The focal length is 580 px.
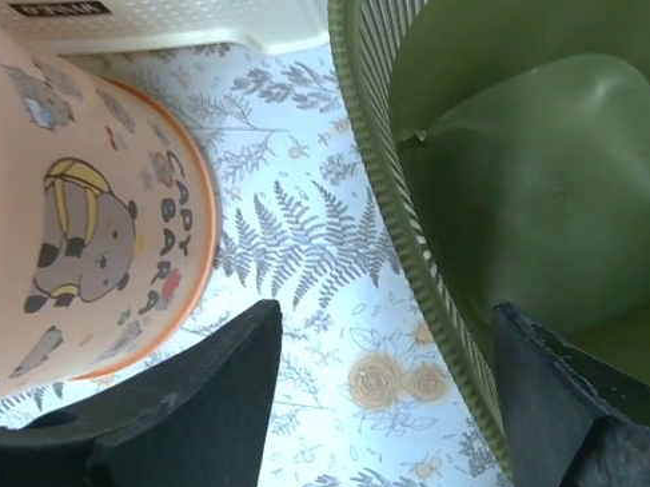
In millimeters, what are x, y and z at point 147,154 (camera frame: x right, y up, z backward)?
(-109, 56, -372)

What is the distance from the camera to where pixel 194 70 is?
47.1cm

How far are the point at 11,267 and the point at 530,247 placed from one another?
0.327 metres

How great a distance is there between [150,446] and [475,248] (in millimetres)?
379

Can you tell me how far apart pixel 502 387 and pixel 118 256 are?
0.831 ft

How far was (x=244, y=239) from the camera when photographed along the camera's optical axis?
463 mm

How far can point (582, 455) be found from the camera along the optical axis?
0.076m

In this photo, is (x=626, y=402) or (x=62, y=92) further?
(x=62, y=92)

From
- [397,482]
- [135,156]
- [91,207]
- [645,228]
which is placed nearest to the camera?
[91,207]

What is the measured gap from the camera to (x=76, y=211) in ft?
0.950

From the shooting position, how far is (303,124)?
18.01 inches

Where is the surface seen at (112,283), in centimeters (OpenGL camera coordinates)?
(-11.6, -2.2, -33.2)

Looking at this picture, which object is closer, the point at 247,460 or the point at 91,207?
the point at 247,460

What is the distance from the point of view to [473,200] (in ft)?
1.392

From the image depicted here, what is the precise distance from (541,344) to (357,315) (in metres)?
0.346

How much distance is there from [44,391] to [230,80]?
0.289 metres

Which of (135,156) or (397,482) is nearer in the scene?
(135,156)

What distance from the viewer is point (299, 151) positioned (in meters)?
0.458

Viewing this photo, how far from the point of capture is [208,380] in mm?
94

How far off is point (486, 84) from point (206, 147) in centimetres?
22.2

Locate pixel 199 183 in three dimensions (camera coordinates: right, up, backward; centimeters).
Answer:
(-9.1, 4.4, -43.8)

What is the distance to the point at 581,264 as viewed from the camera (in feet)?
1.349

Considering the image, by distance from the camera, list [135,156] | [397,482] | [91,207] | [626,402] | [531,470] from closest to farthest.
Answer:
[626,402] → [531,470] → [91,207] → [135,156] → [397,482]
